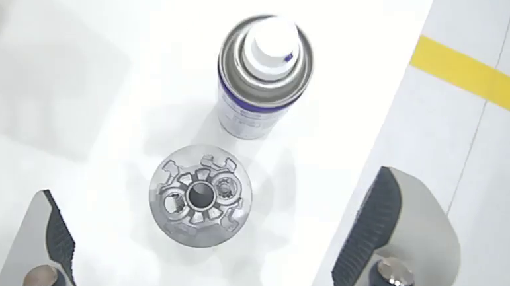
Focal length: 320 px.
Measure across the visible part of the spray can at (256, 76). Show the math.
Physical size ≈ 4.3 cm
Edge pixels: (218, 76), (309, 78)
Size in the image = √((309 - 218)² + (78 - 76)²) = 91 px
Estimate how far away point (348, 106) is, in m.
0.241
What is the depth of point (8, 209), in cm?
23.8
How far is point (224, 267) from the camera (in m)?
0.236
